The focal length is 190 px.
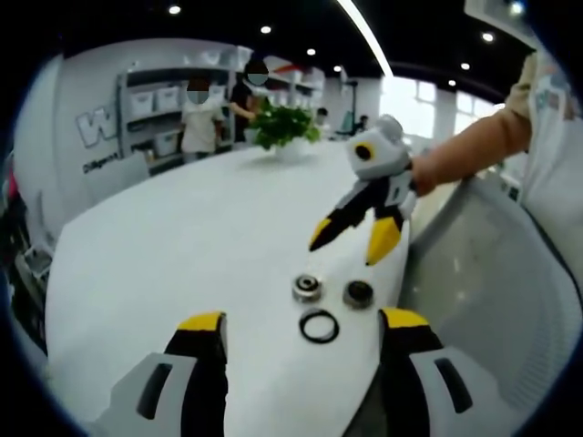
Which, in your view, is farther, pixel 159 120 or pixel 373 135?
pixel 159 120

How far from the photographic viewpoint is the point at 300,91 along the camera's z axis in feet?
10.55

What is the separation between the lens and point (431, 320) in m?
0.20

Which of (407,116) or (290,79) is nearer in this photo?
(290,79)

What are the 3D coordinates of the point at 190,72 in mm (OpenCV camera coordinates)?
(-1283, -1811, 1521)

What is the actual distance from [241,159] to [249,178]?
15.63 inches

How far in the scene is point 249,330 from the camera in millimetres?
205

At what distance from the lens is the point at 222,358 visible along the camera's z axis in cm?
7.7

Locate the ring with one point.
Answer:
(320, 326)

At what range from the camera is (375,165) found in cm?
22.5

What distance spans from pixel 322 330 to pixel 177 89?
2420 mm

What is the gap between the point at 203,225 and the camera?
414 millimetres

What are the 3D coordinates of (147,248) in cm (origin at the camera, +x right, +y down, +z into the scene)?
(-33.1, 5.5, 32.9)

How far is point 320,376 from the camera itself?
0.16 metres

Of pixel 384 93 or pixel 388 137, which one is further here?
pixel 384 93

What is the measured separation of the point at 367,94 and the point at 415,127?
55.62 inches

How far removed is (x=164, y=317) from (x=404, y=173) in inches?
14.85

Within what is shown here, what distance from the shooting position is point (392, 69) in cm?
321.6
